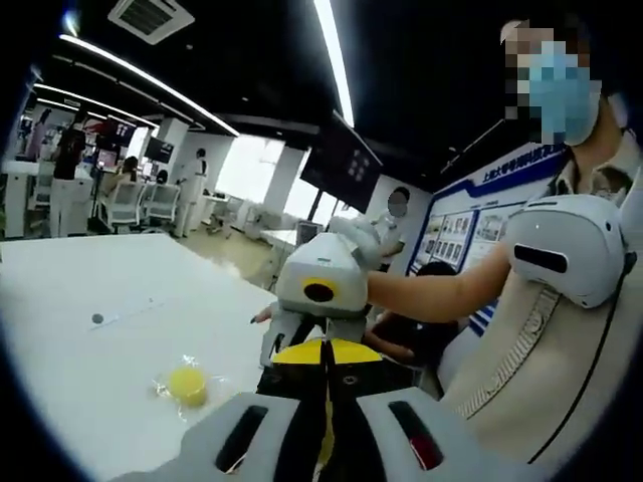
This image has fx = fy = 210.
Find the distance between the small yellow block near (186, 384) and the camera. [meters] 0.27 meters
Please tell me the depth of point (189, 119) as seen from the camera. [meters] 4.55 meters
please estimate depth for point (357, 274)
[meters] 0.16 meters
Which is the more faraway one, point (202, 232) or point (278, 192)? point (278, 192)
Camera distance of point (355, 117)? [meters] 2.94 meters
